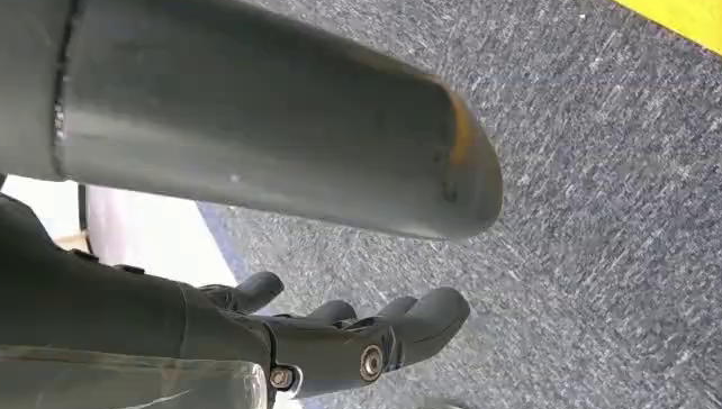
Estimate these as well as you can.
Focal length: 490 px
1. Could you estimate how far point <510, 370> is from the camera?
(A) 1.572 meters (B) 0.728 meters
B
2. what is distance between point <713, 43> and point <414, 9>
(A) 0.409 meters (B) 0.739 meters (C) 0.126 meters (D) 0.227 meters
A
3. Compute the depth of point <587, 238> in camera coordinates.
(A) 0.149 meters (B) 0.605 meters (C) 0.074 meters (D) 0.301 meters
B
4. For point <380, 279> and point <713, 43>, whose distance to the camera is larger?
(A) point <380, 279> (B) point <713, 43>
A
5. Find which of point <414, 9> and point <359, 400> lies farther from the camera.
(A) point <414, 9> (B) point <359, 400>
B
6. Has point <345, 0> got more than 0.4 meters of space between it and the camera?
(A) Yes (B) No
A
